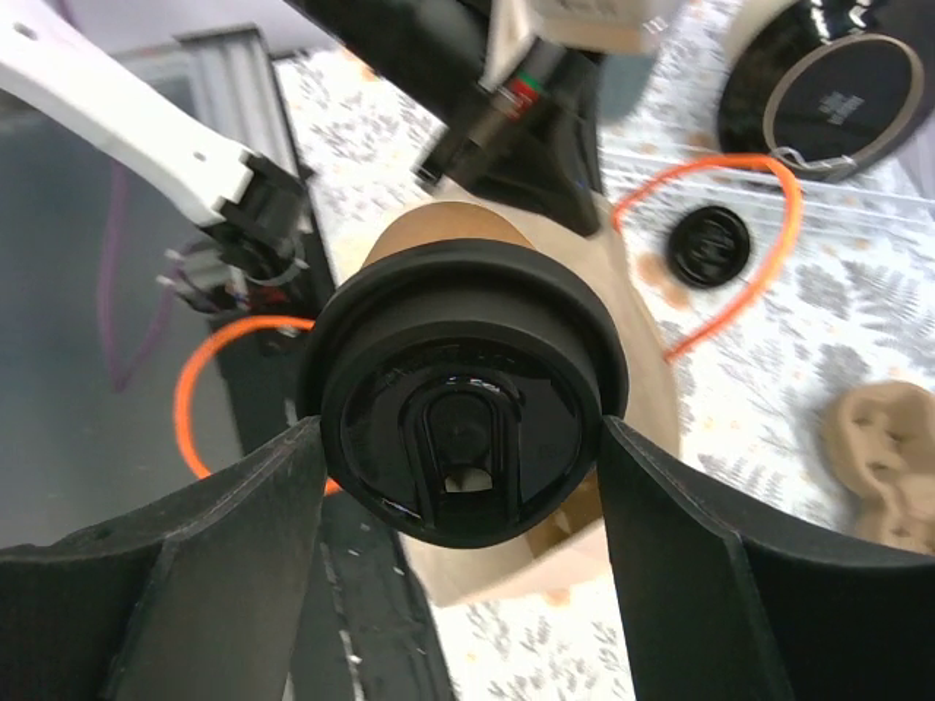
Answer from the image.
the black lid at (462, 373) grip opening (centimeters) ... 7.7
